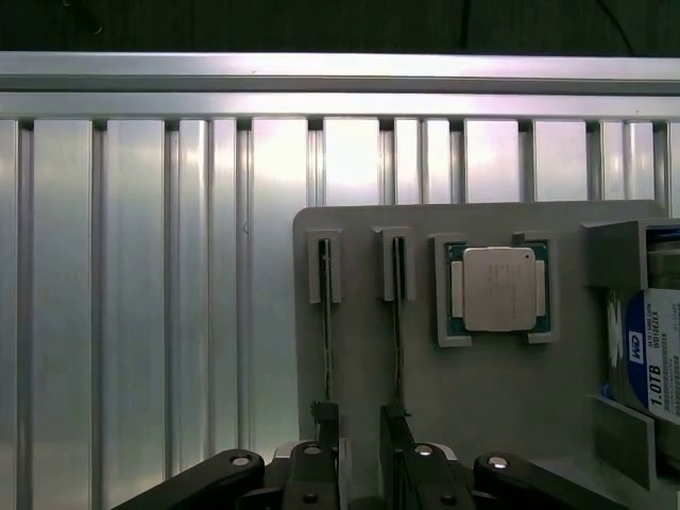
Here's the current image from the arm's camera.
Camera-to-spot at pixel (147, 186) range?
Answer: From the look of it, the spot at pixel (147, 186) is 9.2 in from the camera.
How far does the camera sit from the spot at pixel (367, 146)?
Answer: From the viewpoint of this photo, the spot at pixel (367, 146) is 9.3 in away.
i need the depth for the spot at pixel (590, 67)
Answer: From the viewpoint of this photo, the spot at pixel (590, 67) is 9.5 in away.
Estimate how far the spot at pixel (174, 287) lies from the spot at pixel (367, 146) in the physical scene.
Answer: A straight line from the spot at pixel (367, 146) to the spot at pixel (174, 287) would be 5.3 in long.
